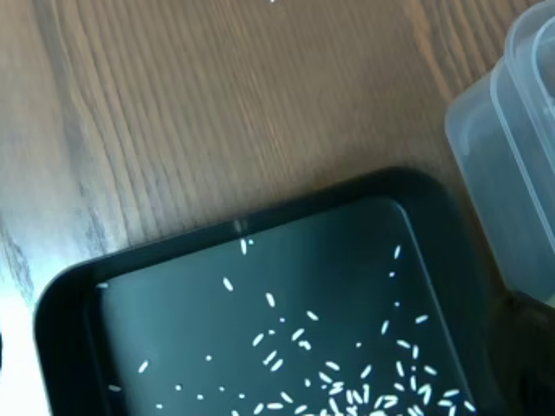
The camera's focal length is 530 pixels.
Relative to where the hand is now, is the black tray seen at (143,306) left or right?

left

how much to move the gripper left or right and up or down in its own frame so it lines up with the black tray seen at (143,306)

4.6 cm left, then 11.5 cm down

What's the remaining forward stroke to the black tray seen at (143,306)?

~12.4 cm

